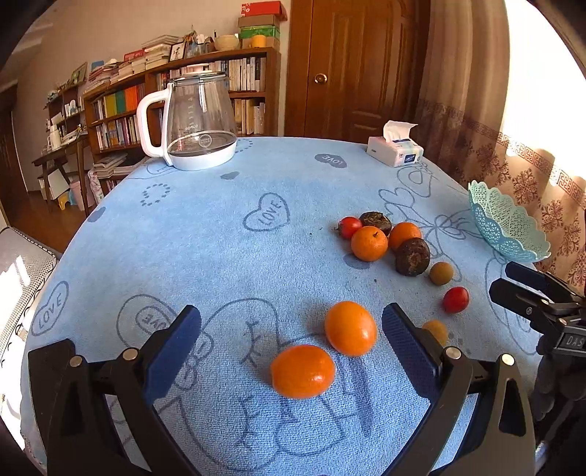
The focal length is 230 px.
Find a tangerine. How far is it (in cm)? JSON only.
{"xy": [369, 243], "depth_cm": 22.2}
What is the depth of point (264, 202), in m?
0.307
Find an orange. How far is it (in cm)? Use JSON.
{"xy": [351, 328], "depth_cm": 14.5}
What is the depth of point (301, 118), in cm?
127.4
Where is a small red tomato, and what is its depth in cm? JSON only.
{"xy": [456, 300], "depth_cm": 17.5}
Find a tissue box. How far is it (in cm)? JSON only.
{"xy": [397, 152], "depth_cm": 43.5}
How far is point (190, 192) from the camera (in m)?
0.317
